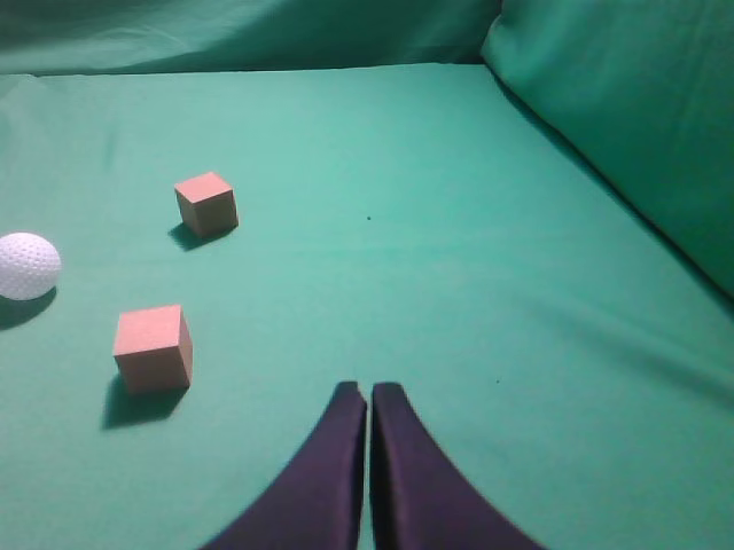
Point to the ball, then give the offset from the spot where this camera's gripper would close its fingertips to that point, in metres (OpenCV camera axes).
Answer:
(25,264), offset (-0.192, -0.020, 0.198)

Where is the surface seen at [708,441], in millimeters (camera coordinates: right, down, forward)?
(150, 83, 251)

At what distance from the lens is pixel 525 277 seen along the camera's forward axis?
343 mm

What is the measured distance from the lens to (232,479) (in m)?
0.24

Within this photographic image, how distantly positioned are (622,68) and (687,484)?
29.0cm

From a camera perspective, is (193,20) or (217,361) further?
(193,20)

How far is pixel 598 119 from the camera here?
1.425 feet

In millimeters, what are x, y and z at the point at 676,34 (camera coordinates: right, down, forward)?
(194, -139, 358)

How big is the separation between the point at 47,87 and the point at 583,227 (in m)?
0.57

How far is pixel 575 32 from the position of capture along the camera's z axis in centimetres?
46.3

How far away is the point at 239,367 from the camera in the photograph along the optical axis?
0.29 m

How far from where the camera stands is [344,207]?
412 millimetres

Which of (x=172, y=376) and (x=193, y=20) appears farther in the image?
(x=193, y=20)

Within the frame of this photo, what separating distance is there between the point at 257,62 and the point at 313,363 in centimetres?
48.1

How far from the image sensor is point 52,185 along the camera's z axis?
1.473 feet

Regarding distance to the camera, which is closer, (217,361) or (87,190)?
(217,361)

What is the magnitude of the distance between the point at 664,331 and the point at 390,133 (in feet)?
0.95

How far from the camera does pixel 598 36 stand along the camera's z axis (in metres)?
0.43
